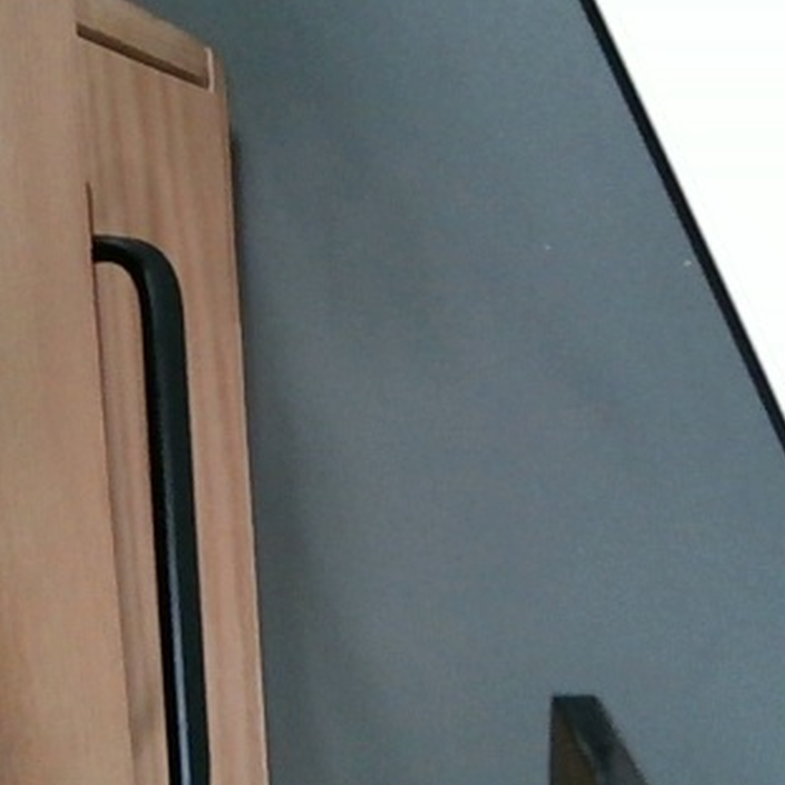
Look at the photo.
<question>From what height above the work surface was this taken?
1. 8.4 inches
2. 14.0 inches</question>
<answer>2</answer>
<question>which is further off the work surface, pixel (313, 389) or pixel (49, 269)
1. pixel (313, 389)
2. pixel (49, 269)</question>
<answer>2</answer>
